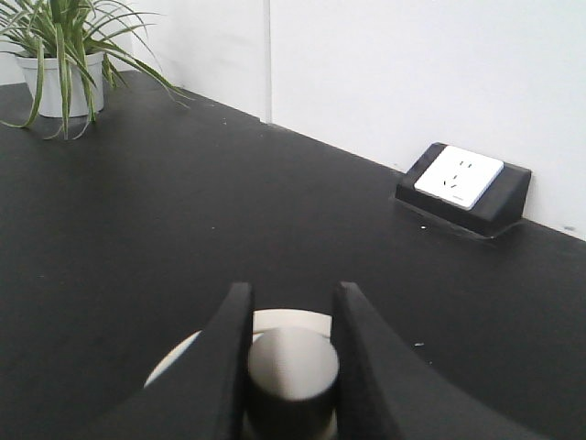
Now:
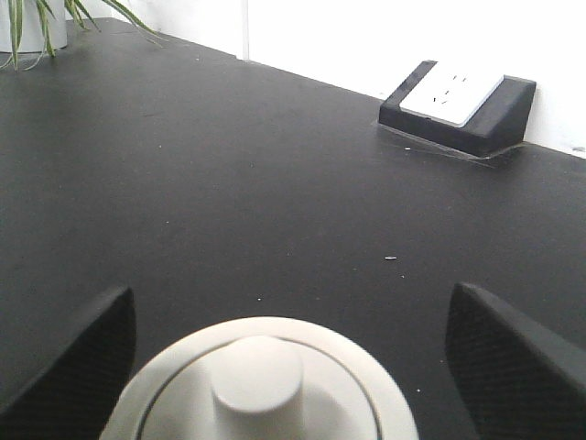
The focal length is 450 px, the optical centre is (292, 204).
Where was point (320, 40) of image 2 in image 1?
[338, 113]
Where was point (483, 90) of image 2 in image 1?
[486, 176]
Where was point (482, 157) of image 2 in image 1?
[487, 236]
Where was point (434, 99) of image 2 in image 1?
[444, 182]
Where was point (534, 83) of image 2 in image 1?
[529, 172]
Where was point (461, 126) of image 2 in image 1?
[469, 209]
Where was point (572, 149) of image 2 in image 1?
[564, 228]
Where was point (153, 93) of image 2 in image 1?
[193, 164]
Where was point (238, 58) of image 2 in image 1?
[262, 121]
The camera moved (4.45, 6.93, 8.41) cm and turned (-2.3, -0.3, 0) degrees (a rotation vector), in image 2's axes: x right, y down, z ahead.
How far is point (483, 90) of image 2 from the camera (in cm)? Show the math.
In image 1: (486, 176)
Lens distortion: small
With the camera's turn undone = (486, 176) rotated by (2.3, 0.3, 0) degrees = (489, 158)
Disparity in y = 158 − 90 = 68 px
Pixels from centre = 158 − 204 = -46 px
Depth = (focal length × move down − pixels from centre × move ahead) ÷ disparity = (450 × 6.93 − (-46) × 8.41) ÷ 68 = (3118.5 − (-386.86)) ÷ 68 = 3505.36 ÷ 68 = 51.5 cm
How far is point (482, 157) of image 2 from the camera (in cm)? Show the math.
In image 1: (487, 236)
Lens distortion: small
With the camera's turn undone = (487, 236) rotated by (2.3, 0.3, 0) degrees = (489, 218)
Disparity in y = 218 − 157 = 61 px
Pixels from centre = 218 − 204 = 14 px
Depth = (focal length × move down − pixels from centre × move ahead) ÷ disparity = (450 × 6.93 − 14 × 8.41) ÷ 61 = (3118.5 − 117.74) ÷ 61 = 3000.76 ÷ 61 = 49.2 cm
